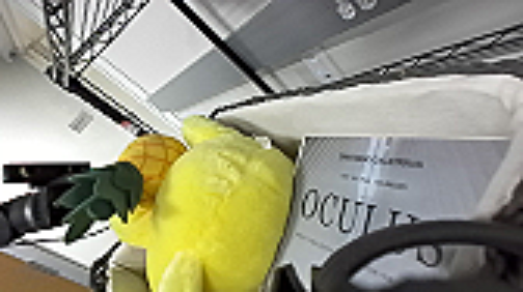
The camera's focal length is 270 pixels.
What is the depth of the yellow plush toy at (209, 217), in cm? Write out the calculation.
Real size ≈ 13.1 cm
Edges: (156, 193), (275, 247)
Size in pixels = √((275 − 156)² + (247 − 193)²) = 131 px
Depth = focal length × real size / size in pixels = 270 × 13.1 / 131 = 27.0 cm
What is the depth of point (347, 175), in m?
0.240
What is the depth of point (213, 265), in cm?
25.3
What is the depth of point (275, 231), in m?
0.268
